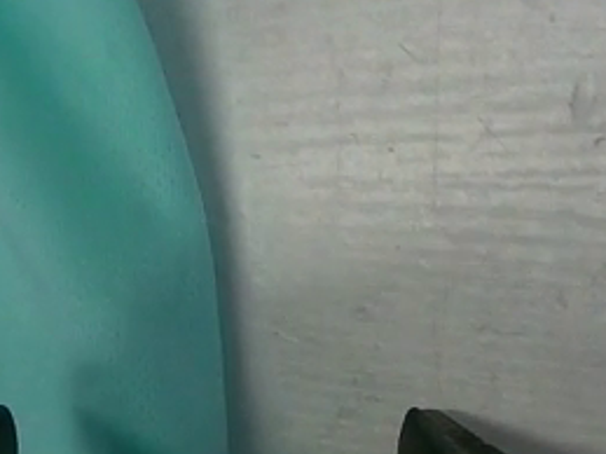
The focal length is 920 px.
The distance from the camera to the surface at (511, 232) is 15cm.
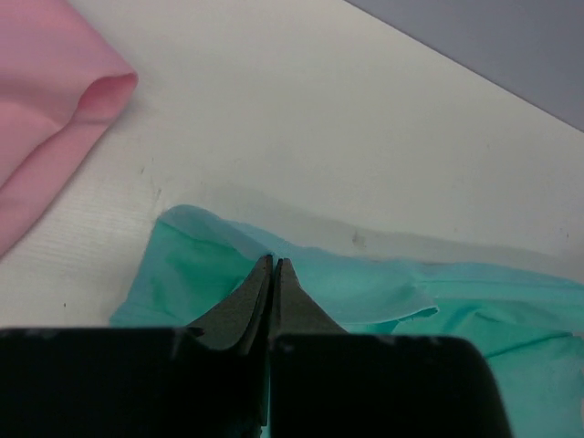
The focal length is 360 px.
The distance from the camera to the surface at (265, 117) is 34cm.
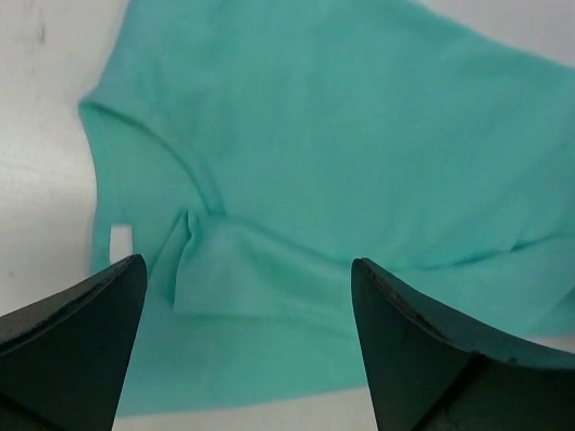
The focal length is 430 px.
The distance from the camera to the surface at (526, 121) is 46cm.
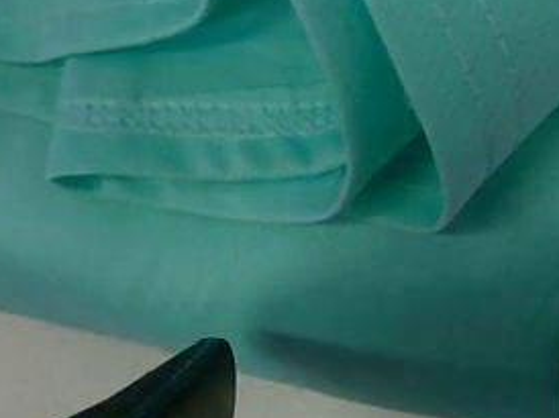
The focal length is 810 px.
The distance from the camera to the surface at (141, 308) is 18cm.
